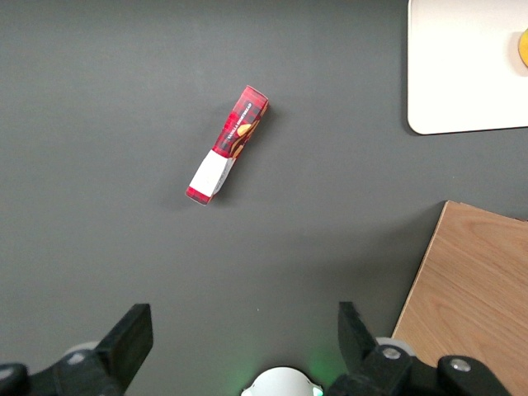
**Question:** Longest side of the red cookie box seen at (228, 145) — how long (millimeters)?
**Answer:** About 210 mm

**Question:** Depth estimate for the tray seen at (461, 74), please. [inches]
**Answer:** About 23.8 in

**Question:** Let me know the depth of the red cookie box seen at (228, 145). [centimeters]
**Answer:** About 52.5 cm

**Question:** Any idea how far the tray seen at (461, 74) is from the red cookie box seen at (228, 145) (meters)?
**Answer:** About 0.465 m

